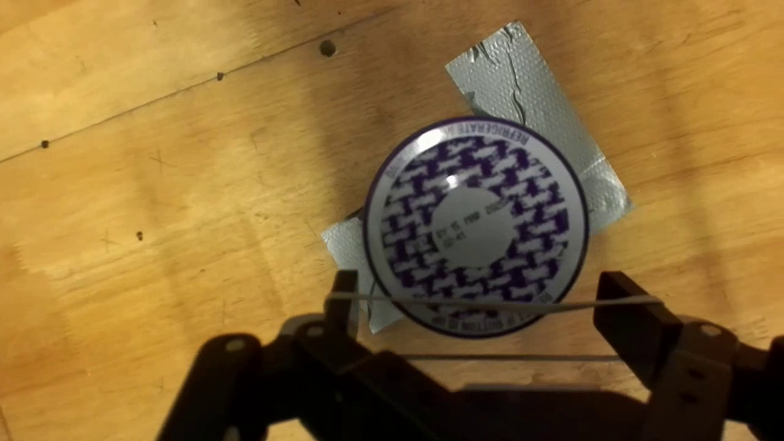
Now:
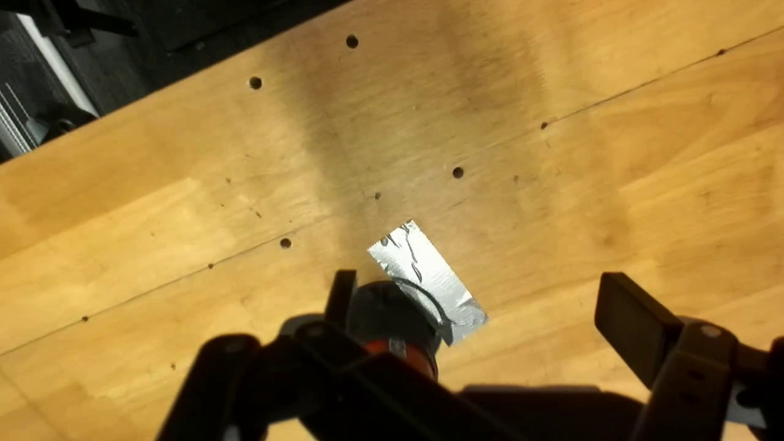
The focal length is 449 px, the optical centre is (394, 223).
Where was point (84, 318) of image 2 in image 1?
[44, 144]
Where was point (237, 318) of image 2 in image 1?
[241, 165]
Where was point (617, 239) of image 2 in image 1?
out of view
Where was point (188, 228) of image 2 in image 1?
[201, 16]
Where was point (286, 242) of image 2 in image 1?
[329, 47]
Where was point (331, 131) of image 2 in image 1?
out of view
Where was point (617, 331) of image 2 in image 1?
on the gripper
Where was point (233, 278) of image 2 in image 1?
[246, 98]
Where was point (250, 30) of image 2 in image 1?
hidden
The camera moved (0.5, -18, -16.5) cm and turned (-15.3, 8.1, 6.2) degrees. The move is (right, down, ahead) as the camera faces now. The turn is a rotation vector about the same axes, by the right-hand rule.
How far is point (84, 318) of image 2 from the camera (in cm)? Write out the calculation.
Same point in image 1: (44, 144)
Lens distortion: small
Without the rotation = (44, 144) rotated by (15.3, -8.1, -6.2) degrees = (-125, 42)
Parallax in y = 42 - 318 = -276 px
Pixels from centre = 42 - 223 = -181 px
Depth = (focal length * move down - pixels from centre * move ahead) / parallax = (449 * (-18) - (-181) * (-16.5)) / (-276) = (-8082 - 2986.5) / (-276) = -11068.5 / (-276) = 40.1 cm
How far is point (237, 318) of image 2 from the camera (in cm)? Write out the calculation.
Same point in image 1: (241, 165)
Lens distortion: small
Without the rotation = (241, 165) rotated by (15.3, -8.1, -6.2) degrees = (138, 51)
Parallax in y = 51 - 318 = -267 px
Pixels from centre = 51 - 223 = -172 px
Depth = (focal length * move down - pixels from centre * move ahead) / parallax = (449 * (-18) - (-172) * (-16.5)) / (-267) = (-8082 - 2838) / (-267) = -10920 / (-267) = 40.9 cm
